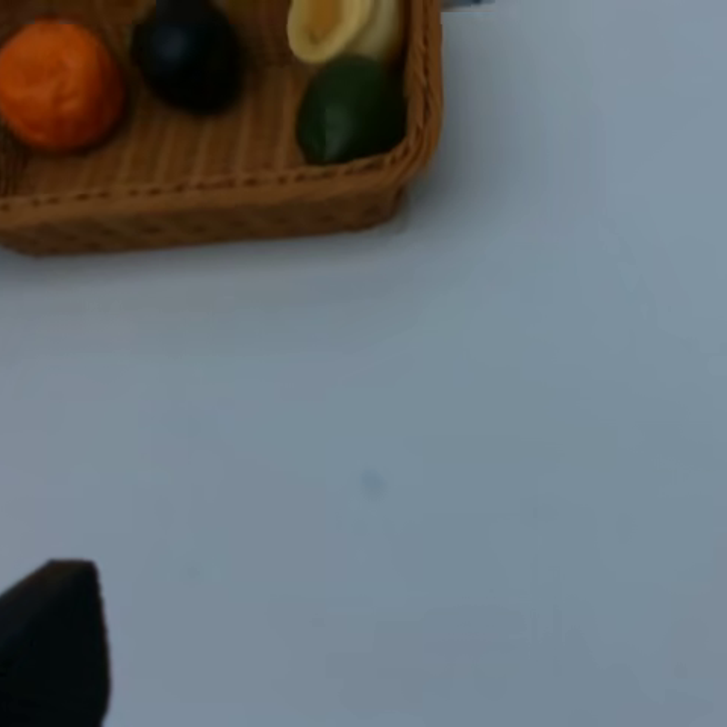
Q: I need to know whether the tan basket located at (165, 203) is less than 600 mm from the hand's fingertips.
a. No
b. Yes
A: b.
